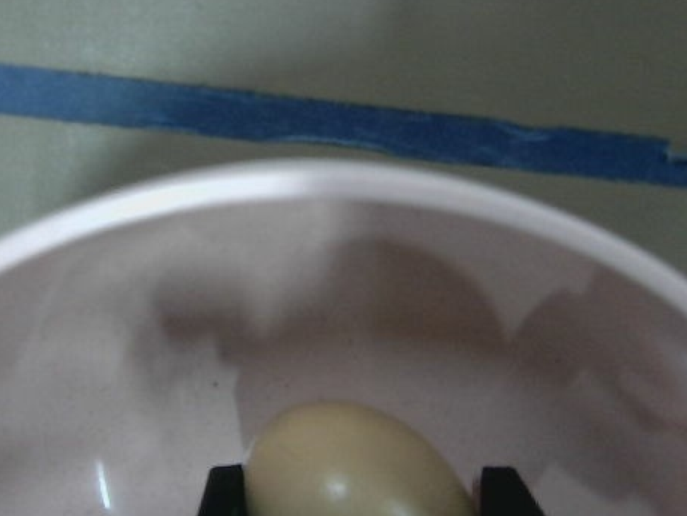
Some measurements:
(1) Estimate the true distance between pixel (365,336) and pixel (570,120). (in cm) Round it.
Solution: 6 centimetres
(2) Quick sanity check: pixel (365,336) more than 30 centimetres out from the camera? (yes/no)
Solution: no
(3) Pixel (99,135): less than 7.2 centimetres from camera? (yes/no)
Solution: no
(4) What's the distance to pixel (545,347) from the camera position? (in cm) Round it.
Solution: 15 centimetres
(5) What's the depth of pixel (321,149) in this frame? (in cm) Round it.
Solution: 14 centimetres
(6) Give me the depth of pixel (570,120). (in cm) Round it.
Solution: 14 centimetres
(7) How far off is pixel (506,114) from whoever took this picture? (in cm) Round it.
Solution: 14 centimetres
